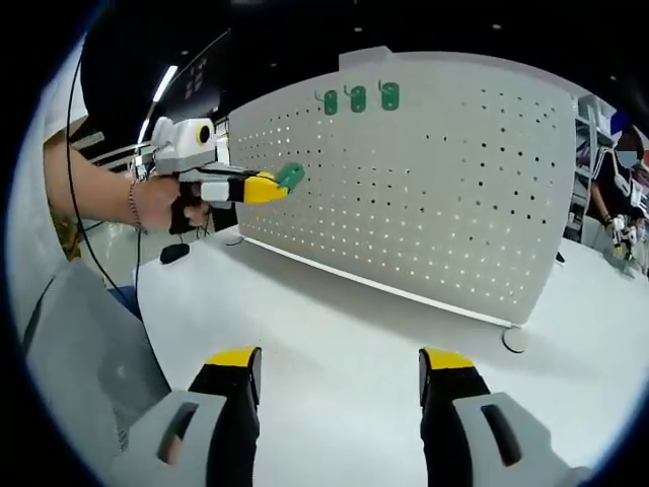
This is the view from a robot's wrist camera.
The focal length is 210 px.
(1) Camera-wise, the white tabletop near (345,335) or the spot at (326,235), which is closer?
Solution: Measured from the camera, the closer of the white tabletop near (345,335) and the spot at (326,235) is the white tabletop near (345,335).
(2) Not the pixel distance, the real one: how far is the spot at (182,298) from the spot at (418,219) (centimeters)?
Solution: The vector from the spot at (182,298) to the spot at (418,219) has a length of 44 cm.
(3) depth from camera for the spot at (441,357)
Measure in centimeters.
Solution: In camera coordinates, the spot at (441,357) has a depth of 9 cm.
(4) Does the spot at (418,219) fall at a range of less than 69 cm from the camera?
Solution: yep
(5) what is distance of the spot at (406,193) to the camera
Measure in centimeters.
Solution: The spot at (406,193) sits 29 cm from the camera.
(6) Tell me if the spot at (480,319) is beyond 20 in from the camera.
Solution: nope
